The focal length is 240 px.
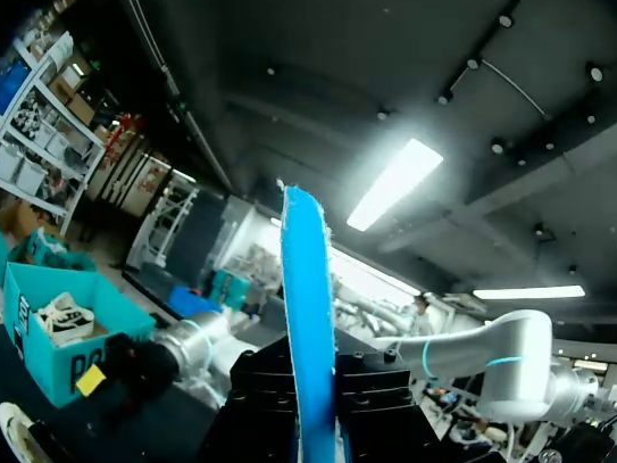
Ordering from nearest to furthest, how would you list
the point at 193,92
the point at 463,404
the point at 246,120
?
the point at 463,404, the point at 193,92, the point at 246,120

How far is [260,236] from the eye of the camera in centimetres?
686.3

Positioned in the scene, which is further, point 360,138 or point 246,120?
point 246,120

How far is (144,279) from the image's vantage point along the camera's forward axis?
133.0 cm

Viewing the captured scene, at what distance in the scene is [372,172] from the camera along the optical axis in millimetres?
3604

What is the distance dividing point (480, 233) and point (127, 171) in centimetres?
572.2

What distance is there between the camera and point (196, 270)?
1.628 meters

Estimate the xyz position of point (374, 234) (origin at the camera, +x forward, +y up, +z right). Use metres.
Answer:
(5.715, -0.075, 1.606)

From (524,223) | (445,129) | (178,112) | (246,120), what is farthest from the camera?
(246,120)

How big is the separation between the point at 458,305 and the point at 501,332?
23.061ft

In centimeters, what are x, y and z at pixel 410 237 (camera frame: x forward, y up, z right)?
(439.5, -9.3, 199.2)

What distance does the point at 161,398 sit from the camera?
42.7 cm

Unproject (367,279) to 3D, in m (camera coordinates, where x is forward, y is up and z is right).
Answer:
(6.011, -1.233, 1.529)

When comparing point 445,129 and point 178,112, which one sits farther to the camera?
point 178,112

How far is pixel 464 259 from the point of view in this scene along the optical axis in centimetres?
424.5

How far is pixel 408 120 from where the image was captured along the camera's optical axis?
93.03 inches

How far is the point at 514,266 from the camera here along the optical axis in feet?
10.752

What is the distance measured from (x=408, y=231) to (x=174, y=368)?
458.7 centimetres

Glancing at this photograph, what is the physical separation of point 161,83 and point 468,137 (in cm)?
406.0

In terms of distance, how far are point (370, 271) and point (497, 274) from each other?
3231mm

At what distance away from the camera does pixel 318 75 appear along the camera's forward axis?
239.9cm

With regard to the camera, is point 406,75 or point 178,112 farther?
point 178,112

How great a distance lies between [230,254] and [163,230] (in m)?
2.942
